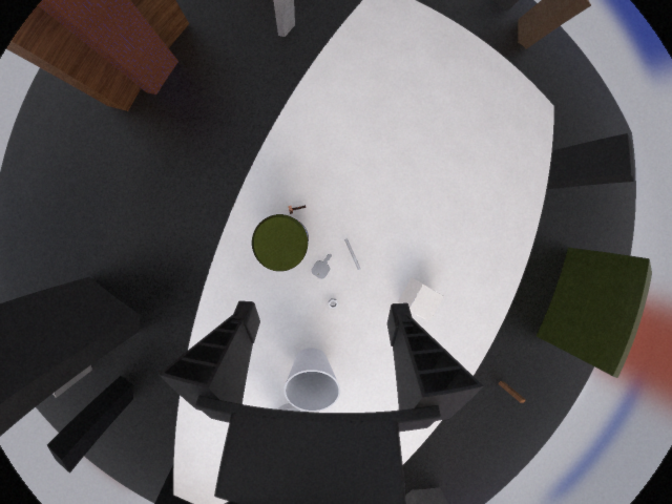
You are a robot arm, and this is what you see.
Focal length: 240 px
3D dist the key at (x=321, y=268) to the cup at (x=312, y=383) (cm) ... 22
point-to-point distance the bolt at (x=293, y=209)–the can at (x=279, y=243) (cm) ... 11
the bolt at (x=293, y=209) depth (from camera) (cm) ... 39
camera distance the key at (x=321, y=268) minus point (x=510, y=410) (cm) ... -115
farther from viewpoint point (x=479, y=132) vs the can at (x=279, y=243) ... point (x=479, y=132)
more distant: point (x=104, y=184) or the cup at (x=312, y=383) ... point (x=104, y=184)
